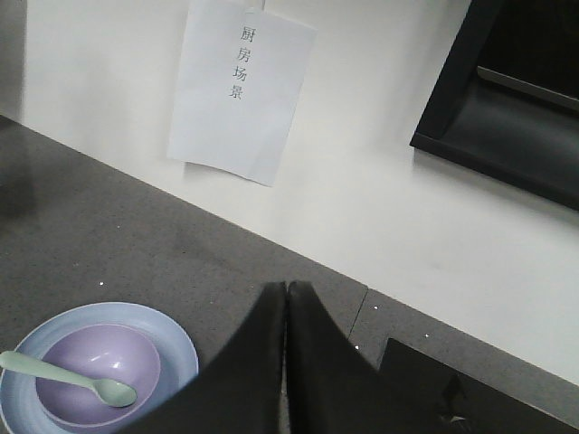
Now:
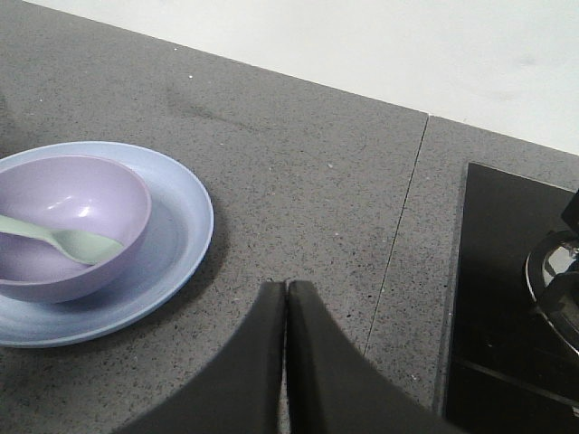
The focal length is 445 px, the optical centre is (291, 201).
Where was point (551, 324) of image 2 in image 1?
out of view
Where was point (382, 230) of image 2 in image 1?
hidden
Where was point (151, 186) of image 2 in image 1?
[157, 340]
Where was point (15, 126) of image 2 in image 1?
[65, 275]
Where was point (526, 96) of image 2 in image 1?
[436, 288]
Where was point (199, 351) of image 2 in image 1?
out of view
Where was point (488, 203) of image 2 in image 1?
[394, 375]
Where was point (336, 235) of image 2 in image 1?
hidden
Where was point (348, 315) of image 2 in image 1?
out of view
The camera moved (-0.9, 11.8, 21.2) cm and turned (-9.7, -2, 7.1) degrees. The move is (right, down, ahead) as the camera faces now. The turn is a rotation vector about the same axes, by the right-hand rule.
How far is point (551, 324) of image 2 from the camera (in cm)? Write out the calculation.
Same point in image 1: out of view, so can't triangulate
Depth by eye ≈ 36.0 cm
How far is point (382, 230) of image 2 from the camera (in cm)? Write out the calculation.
Same point in image 1: hidden, so can't triangulate
Depth by eye ≈ 43.3 cm
